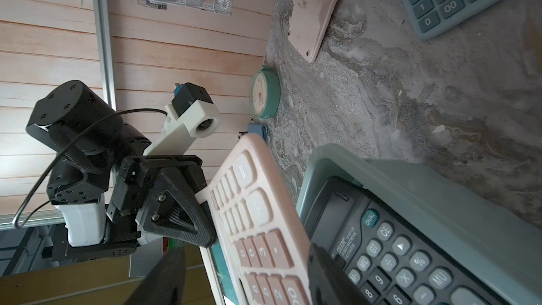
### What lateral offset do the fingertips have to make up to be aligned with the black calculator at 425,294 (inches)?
right: 5.4 in

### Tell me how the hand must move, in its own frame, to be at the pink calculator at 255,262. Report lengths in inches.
right: 0.1 in / down: 1.7 in / forward: 1.1 in

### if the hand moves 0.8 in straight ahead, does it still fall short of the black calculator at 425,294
yes

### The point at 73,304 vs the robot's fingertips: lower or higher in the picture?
lower

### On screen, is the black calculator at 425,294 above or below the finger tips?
below

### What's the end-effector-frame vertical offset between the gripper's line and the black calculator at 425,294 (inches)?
down: 3.7 in

